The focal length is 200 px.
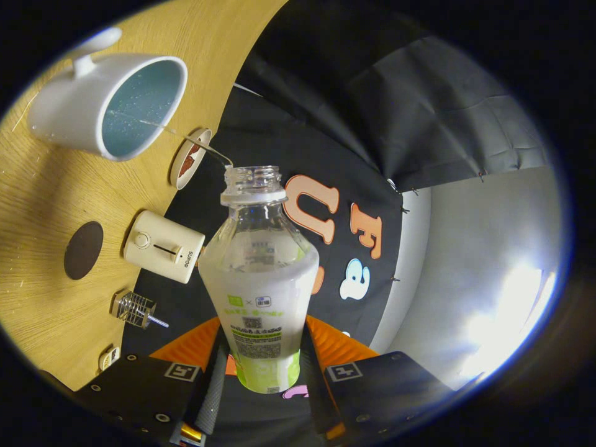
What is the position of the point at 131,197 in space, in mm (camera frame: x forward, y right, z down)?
(265, -284, -57)

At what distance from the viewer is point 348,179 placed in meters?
1.106

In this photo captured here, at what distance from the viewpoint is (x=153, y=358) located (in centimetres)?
5.3

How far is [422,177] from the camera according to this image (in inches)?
55.70

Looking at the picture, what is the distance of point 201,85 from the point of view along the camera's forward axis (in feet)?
0.957

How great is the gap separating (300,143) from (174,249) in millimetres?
832

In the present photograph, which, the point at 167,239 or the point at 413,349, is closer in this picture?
the point at 167,239

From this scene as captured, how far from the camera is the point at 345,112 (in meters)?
0.898

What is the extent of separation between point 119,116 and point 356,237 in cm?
108.2

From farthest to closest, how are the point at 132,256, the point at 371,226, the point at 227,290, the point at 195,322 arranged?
the point at 371,226 → the point at 195,322 → the point at 132,256 → the point at 227,290

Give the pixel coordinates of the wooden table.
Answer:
[30,205]

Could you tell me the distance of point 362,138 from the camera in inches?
42.69

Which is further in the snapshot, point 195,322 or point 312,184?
point 312,184

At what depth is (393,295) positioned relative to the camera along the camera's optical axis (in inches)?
79.68

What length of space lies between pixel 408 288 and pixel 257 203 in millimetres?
2785

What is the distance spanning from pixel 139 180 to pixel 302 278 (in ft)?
1.150

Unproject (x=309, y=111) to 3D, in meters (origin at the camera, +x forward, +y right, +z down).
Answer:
(0.900, 0.084, -0.659)

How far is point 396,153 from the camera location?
3.872ft
